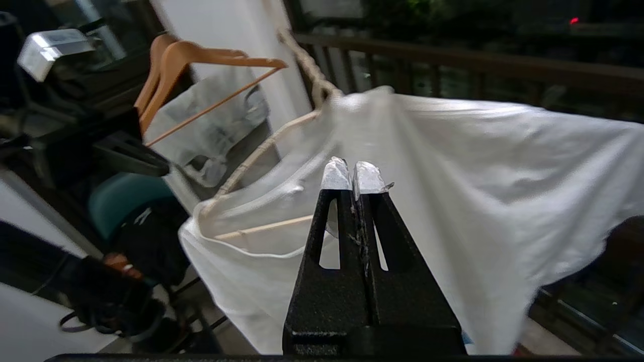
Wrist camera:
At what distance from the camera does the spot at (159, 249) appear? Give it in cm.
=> It's 93.3 cm away.
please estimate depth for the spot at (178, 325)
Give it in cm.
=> Maybe 61.6 cm.
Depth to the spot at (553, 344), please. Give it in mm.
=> About 895 mm from the camera.
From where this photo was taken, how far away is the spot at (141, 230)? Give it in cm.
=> 96.4 cm from the camera.
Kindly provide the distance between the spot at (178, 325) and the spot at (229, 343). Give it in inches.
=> Roughly 35.0 in.
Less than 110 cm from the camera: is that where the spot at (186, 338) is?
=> yes
